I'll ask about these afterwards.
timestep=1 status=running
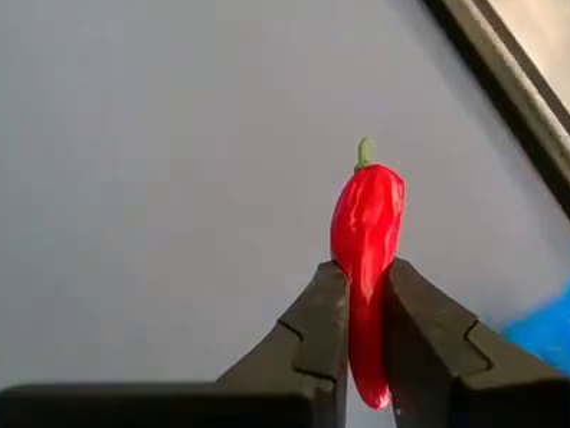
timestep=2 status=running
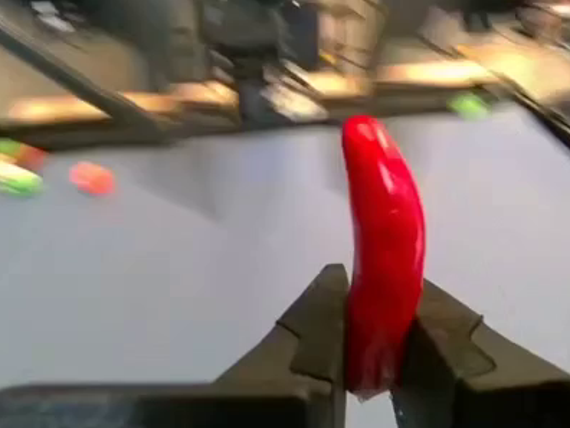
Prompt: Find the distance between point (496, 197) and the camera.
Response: 0.466 m

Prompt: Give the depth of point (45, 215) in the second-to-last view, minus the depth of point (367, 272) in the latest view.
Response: 0.148 m

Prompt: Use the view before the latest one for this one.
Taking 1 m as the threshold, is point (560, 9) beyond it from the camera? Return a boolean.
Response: true

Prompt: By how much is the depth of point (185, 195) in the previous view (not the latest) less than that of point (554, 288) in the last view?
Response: 0.114 m

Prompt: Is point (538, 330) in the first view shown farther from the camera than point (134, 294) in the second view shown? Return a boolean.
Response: false

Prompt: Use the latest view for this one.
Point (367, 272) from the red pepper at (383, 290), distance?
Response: 0.004 m

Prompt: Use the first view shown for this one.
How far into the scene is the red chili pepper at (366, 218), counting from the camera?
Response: 0.102 m

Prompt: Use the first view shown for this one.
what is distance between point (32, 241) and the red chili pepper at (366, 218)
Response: 0.180 m

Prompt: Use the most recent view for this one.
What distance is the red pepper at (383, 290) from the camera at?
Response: 0.077 m

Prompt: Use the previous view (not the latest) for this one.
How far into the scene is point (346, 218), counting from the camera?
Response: 0.104 m

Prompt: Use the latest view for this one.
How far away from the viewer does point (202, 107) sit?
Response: 0.620 m

